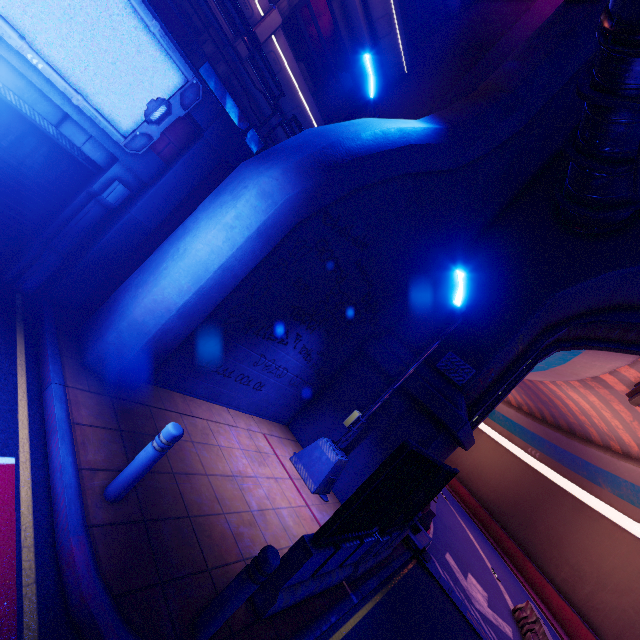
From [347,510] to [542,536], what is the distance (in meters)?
32.4

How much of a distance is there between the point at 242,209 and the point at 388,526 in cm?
628

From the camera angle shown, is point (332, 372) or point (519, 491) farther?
point (519, 491)

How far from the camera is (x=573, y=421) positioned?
26188 mm

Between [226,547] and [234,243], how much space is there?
4.45 meters

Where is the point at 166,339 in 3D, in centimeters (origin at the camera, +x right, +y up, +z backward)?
(-260, -33, -542)

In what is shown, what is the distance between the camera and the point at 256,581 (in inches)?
126

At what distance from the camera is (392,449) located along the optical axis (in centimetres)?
865

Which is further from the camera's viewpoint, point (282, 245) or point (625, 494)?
point (625, 494)

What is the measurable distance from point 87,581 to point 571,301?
476 inches

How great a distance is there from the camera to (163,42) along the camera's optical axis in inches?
177

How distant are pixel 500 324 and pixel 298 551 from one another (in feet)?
26.4

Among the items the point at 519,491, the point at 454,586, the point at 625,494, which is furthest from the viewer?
the point at 519,491

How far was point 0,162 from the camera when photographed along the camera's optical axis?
5.09m

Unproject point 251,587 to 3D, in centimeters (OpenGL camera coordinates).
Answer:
(-68, -266, -318)

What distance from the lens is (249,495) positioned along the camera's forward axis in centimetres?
575

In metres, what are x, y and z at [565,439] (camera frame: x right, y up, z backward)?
(21.41, -10.42, -27.91)

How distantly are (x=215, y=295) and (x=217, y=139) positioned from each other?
293 cm

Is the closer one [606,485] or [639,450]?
[639,450]

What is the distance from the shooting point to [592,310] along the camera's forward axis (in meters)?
10.4

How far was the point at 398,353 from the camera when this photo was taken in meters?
9.84

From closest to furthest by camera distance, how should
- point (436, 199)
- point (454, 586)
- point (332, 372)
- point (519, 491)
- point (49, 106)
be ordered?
point (49, 106) < point (436, 199) < point (332, 372) < point (454, 586) < point (519, 491)

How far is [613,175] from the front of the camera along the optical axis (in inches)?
297
